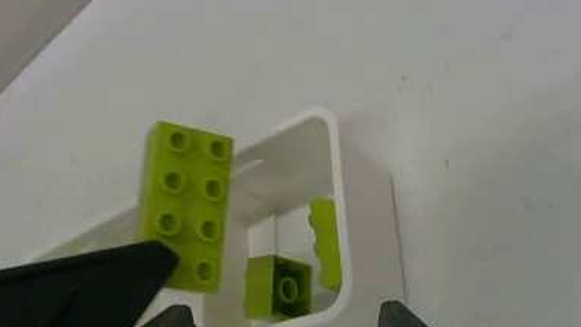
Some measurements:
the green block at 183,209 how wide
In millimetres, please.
32 mm.
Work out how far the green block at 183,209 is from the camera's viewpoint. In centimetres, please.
22.8 cm.
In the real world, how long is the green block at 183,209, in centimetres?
6.1 cm.
